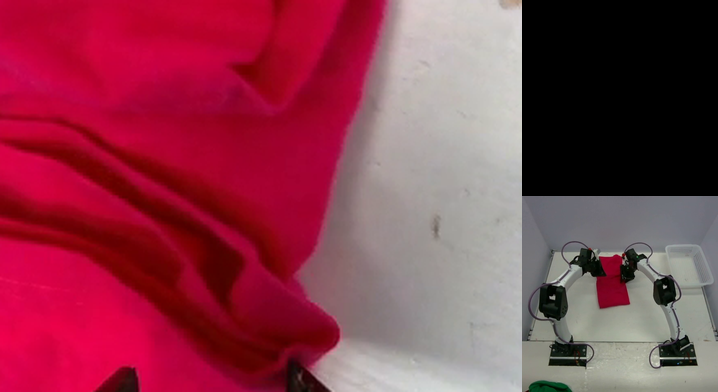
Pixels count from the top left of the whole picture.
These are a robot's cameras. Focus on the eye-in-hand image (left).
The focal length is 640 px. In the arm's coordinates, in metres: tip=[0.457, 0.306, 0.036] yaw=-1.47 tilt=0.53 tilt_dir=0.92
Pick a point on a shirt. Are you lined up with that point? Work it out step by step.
Shirt: pixel (223, 295)
Spot straight below the gripper: (226, 346)
Gap right in the picture: about -0.002 m
Gap up in the picture: about 0.014 m
Picture right, in the arm's axes = (cos(yaw), sin(yaw)) = (cos(-1.47), sin(-1.47)) = (0.101, -0.995)
Picture up, in the arm's axes = (-sin(yaw), cos(yaw)) = (0.995, 0.101)
Move = gap right * picture right + gap up * picture up = -0.002 * (0.101, -0.995) + 0.014 * (0.995, 0.101) = (0.014, 0.003) m
New position = tip + move = (0.457, 0.306) + (0.014, 0.003) = (0.471, 0.309) m
Length of the move = sqrt(0.014^2 + 0.003^2) = 0.014 m
Lined up (within 0.02 m)? 0.014 < 0.02, so yes
